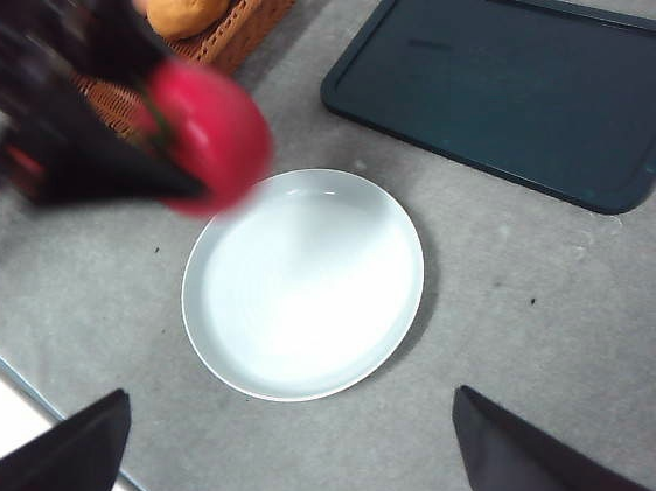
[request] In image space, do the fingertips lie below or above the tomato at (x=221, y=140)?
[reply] In the picture, the fingertips are below the tomato at (x=221, y=140).
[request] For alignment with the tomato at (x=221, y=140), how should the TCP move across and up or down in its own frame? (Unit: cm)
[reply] It's 3.2 centimeters left and 4.4 centimeters up in the gripper's frame.
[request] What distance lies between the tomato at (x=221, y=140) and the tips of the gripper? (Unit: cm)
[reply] 14.9 centimeters away.
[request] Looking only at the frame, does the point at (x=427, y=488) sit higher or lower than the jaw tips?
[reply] The point at (x=427, y=488) is lower in the frame.
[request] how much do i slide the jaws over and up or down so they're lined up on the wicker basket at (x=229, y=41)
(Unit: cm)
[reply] Shift it 5.6 centimeters left and 9.9 centimeters up.
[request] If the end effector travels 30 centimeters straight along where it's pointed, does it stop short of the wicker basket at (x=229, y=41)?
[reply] Yes
